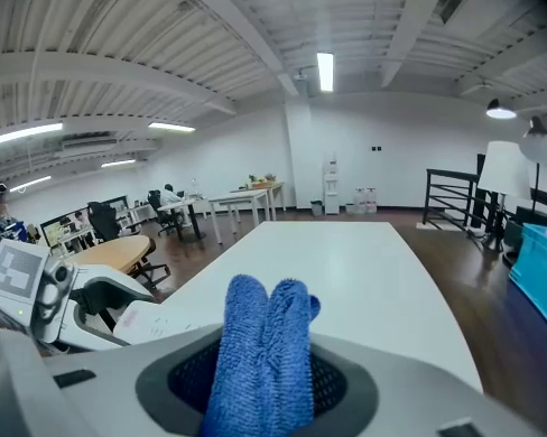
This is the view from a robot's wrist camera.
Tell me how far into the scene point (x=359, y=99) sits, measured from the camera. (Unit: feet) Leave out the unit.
10.2
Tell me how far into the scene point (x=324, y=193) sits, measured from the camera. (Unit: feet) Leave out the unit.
12.2
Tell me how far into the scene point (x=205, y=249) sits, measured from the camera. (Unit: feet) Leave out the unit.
8.7
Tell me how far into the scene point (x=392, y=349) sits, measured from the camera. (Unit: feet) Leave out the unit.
0.6
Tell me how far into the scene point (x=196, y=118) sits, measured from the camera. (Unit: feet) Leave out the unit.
13.9
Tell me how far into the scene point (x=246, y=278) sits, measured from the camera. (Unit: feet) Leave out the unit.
0.3
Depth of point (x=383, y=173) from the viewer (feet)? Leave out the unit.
11.1
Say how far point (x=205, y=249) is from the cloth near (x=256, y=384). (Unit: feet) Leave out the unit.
9.4
